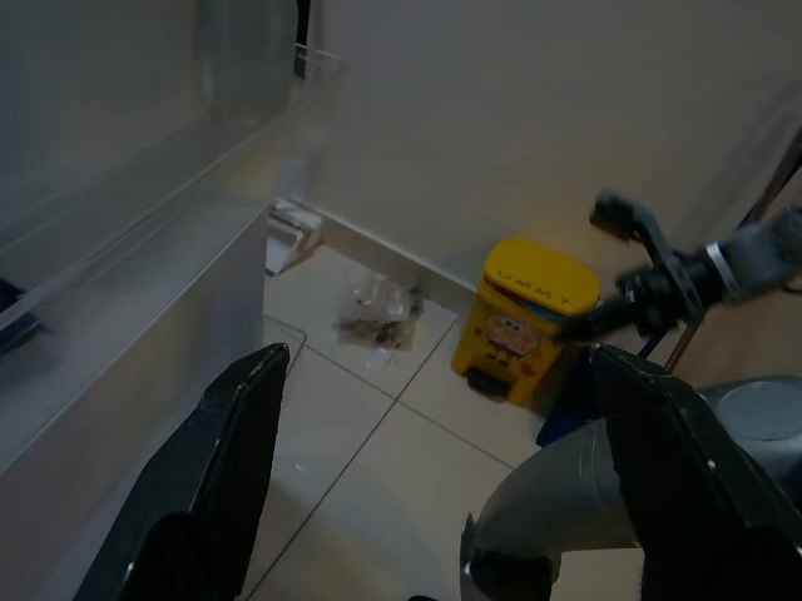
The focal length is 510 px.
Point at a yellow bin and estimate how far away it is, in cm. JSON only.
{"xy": [533, 287], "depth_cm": 97.2}
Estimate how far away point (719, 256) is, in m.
0.380
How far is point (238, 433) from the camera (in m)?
0.080
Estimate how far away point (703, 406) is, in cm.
8.1
